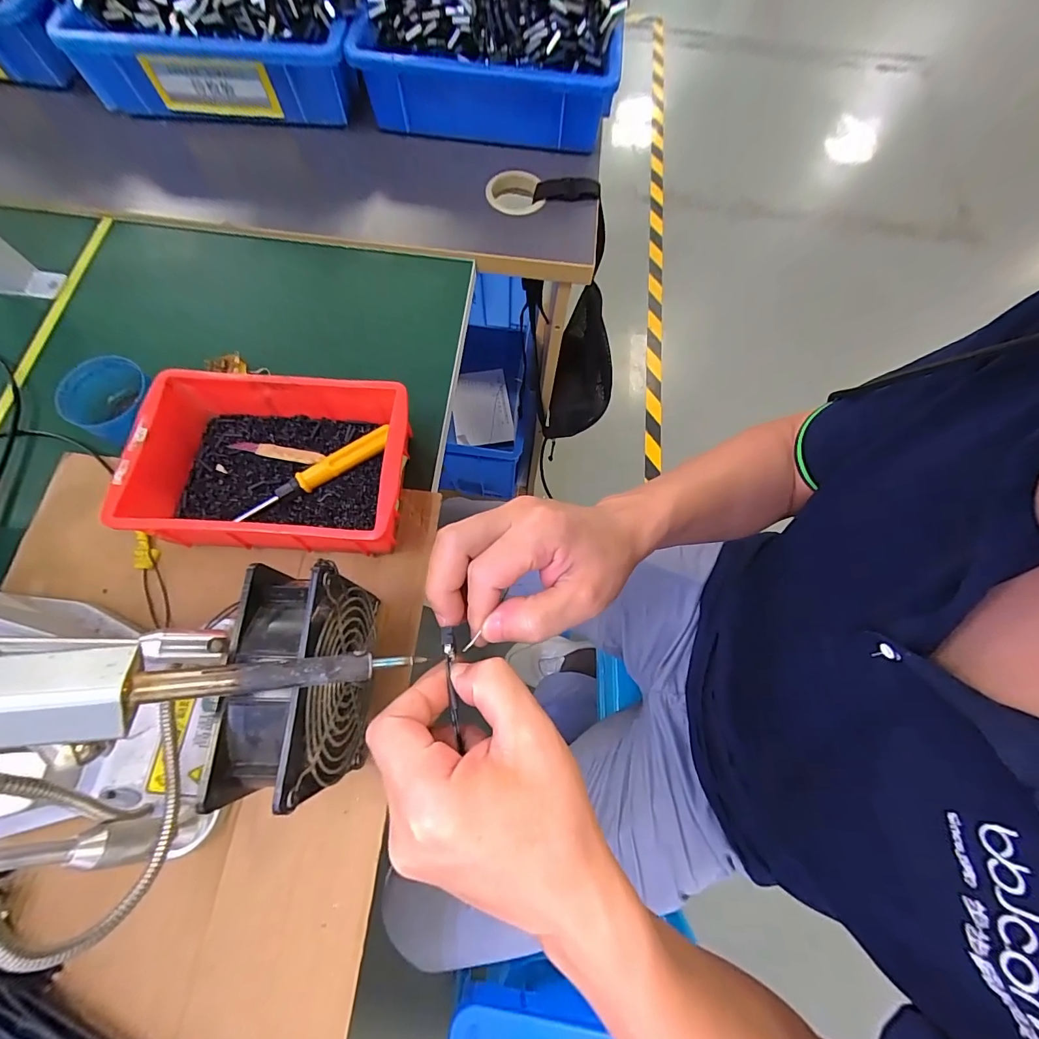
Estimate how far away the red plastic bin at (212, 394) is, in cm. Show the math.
Edges: (119, 458), (403, 473)
Real span ≈ 22.4 cm
Span in the image = sqrt((403 - 119)^2 + (473 - 458)^2) = 284 px
Focal length ≈ 440 px
Depth = focal length * real span / span in the image = 440 * 22.4 / 284 = 34.7 cm
